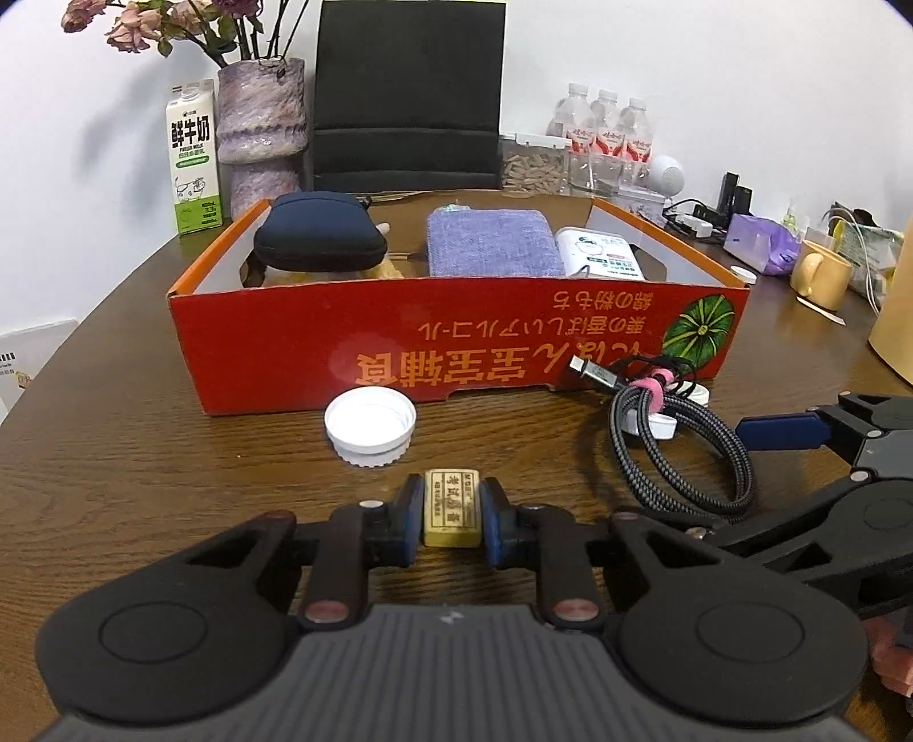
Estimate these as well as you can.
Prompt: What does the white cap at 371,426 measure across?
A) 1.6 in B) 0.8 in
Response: A)

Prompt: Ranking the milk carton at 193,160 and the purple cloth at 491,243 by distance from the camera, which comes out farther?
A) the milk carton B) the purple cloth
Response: A)

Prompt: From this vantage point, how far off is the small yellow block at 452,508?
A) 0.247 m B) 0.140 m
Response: B)

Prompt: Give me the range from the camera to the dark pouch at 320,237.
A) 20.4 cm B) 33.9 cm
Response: A)

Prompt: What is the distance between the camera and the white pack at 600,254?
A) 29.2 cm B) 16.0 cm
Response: A)

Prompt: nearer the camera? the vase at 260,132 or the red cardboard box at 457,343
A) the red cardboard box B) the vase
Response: A)

